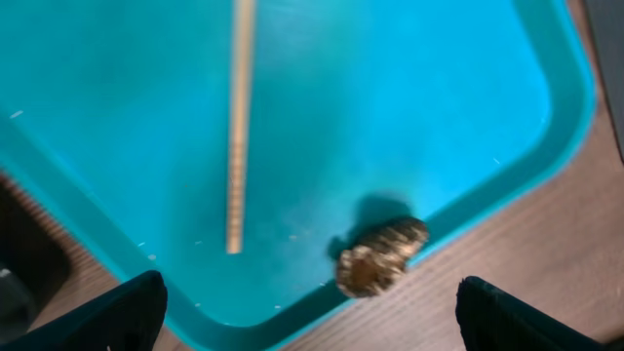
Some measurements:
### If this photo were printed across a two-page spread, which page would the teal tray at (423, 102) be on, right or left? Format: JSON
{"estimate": "right"}

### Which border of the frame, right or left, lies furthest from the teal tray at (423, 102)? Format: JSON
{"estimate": "left"}

